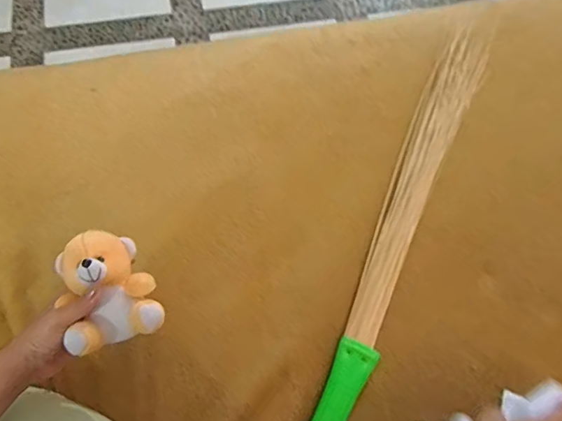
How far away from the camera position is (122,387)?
0.60 meters

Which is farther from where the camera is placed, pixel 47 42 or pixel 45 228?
pixel 47 42

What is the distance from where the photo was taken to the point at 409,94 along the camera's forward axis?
31.21 inches

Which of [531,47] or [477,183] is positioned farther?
[531,47]

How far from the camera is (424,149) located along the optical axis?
756 millimetres

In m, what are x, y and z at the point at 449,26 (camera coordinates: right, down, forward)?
(0.268, -0.300, 0.860)

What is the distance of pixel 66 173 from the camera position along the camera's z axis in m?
0.69

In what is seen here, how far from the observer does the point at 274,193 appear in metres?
0.71

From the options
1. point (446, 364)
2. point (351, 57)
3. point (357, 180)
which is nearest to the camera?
point (446, 364)

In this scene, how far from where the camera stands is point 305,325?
628 millimetres

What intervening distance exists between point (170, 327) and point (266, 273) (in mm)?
145

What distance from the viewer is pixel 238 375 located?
0.60m

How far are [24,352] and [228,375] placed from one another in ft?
0.81

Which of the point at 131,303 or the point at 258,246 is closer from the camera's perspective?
the point at 131,303

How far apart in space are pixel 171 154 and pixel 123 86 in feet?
0.49

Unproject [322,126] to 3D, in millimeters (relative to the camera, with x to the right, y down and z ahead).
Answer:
(60, -128, 770)

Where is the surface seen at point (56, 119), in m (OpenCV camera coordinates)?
(-0.350, -0.142, 0.730)

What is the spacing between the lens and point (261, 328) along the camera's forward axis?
623 mm

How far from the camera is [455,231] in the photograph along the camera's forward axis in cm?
73.7

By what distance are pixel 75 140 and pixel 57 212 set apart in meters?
0.12

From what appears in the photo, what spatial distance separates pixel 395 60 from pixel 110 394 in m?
0.65

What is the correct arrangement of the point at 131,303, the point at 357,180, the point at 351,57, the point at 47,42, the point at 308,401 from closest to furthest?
the point at 131,303 → the point at 308,401 → the point at 357,180 → the point at 351,57 → the point at 47,42

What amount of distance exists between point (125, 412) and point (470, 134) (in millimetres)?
636
